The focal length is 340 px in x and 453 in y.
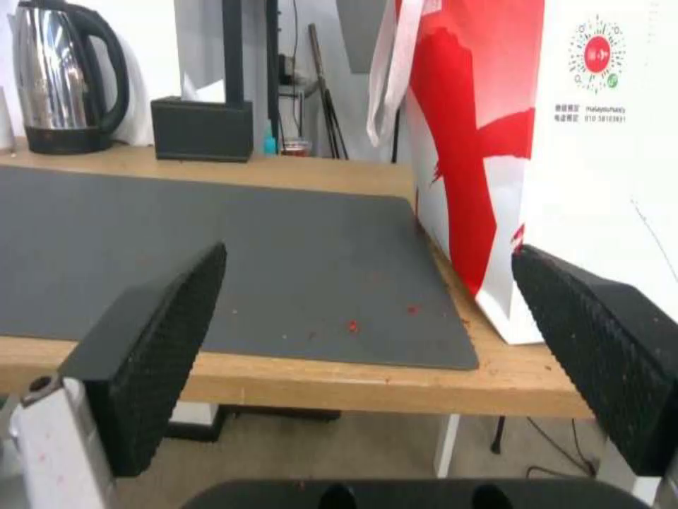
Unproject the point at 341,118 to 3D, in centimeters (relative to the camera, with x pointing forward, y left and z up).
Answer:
(296.8, 0.9, 87.9)

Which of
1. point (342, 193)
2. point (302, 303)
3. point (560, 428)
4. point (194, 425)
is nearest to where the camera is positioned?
point (302, 303)

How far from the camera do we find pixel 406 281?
40.2 cm

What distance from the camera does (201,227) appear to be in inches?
18.99

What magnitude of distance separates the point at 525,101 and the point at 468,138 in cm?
5.0

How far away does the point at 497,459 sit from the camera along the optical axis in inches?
49.79

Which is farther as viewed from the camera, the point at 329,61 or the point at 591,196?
the point at 329,61

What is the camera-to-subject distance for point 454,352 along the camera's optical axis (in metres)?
0.30

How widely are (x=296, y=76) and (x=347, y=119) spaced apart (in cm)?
82.8

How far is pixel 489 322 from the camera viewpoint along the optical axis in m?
0.34

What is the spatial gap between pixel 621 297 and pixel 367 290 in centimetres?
30.2

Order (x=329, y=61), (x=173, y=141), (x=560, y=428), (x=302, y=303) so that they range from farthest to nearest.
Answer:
(x=329, y=61), (x=560, y=428), (x=173, y=141), (x=302, y=303)

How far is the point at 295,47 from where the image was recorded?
2713mm

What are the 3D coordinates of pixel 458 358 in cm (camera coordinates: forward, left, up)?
(30.0, -10.0, -6.6)

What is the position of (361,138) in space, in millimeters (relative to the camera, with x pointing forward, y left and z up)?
(3012, -168, 758)

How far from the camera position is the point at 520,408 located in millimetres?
280

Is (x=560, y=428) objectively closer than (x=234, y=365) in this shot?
No

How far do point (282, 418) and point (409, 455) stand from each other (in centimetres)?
48.1

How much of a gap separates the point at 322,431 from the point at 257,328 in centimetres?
107.7

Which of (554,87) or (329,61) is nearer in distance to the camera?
(554,87)

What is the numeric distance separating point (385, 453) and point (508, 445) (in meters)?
0.48

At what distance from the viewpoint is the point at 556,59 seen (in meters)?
0.27

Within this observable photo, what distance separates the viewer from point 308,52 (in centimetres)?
274.4
